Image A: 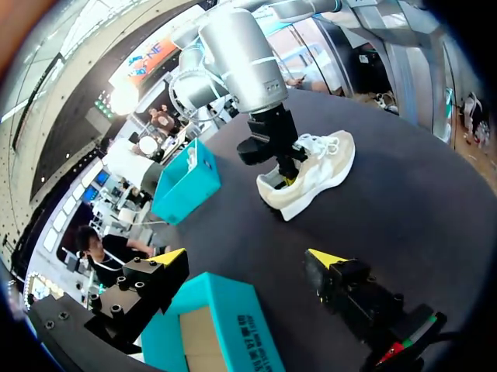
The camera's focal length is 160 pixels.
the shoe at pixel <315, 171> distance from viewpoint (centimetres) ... 33
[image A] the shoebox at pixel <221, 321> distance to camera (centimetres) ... 18
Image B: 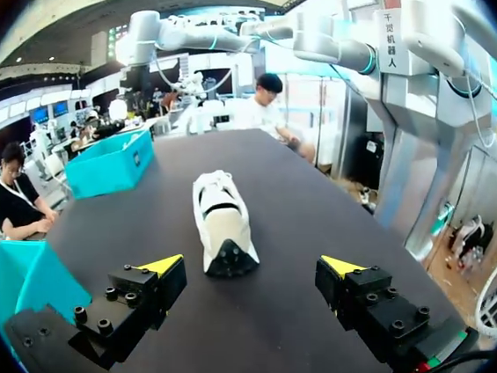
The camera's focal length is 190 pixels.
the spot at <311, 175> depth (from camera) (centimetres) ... 59
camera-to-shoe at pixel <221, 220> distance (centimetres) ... 24
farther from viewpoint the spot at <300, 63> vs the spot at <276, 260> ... spot at <300, 63>
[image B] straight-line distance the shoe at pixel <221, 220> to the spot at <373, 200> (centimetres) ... 201
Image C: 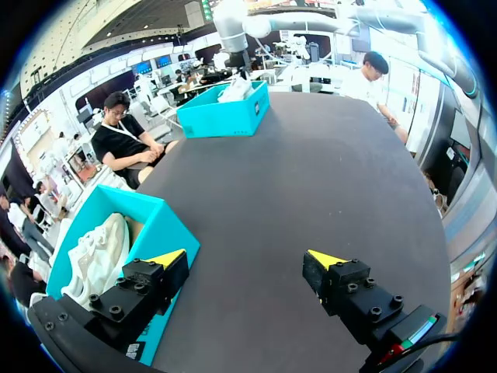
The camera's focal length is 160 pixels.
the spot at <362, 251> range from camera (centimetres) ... 24
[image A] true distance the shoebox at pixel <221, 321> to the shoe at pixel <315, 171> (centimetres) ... 33
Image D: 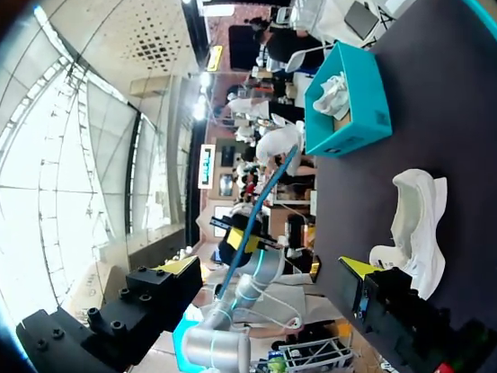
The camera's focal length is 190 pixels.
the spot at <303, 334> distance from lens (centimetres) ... 187
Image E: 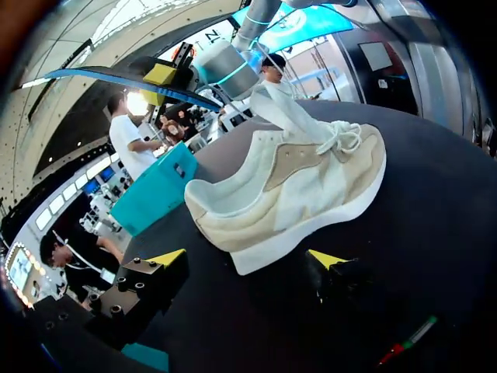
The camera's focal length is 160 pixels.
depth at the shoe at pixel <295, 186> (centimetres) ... 14
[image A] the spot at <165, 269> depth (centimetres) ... 7
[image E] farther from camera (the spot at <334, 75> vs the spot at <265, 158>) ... spot at <334, 75>
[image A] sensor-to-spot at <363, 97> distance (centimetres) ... 147
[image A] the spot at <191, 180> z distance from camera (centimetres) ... 59
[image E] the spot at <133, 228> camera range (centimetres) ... 49
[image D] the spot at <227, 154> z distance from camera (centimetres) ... 729
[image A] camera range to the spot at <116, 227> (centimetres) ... 290
